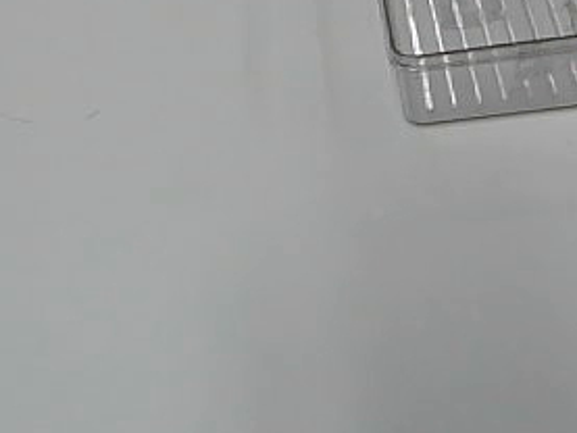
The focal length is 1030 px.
1. Not the pixel distance, the real one: how far is the surface at 167,103 from the surface at 140,365?
A) 21 cm B) 13 cm
B)
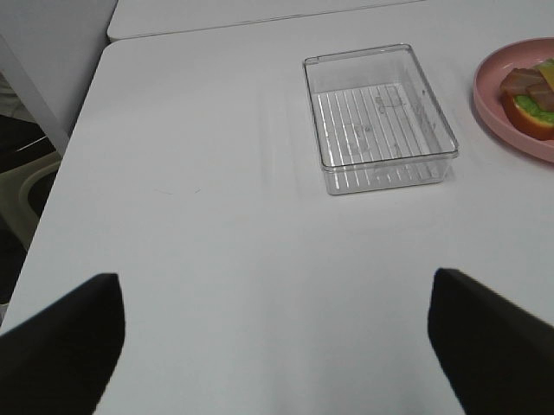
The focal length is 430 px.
2. Not the pixel distance, the real one: how far is the surface at 409,126 from the surface at 237,183?
A) 21 cm B) 39 cm
A)
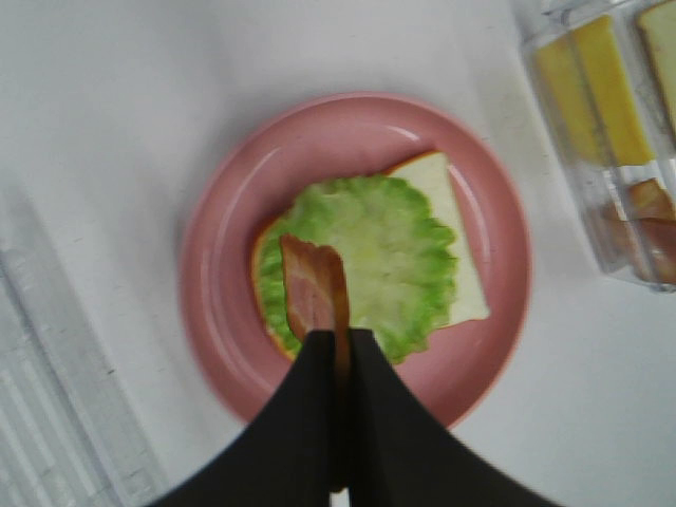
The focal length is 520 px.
3. Not the pixel distance, the real one: how far is the surface at 475,280 from the surface at 231,266?
A) 10 cm B) 15 cm
B)
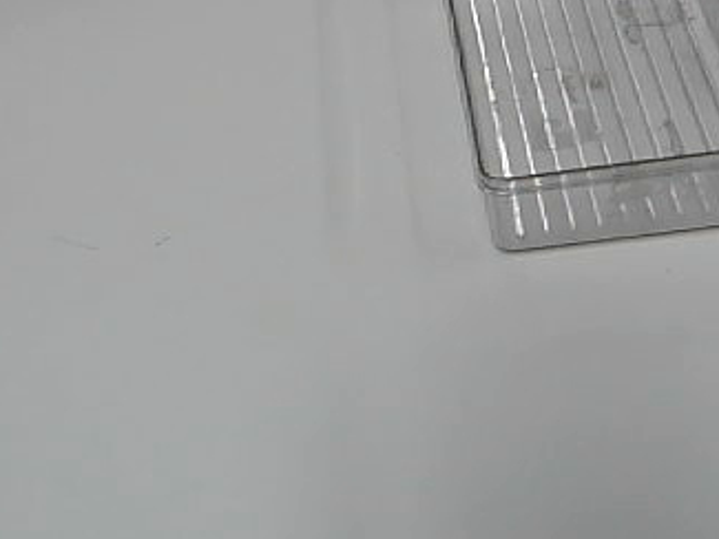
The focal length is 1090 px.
4. Not the pixel distance, the real one: how far is the surface at 321,107 from the surface at 259,270?
A) 10 cm B) 5 cm
A)
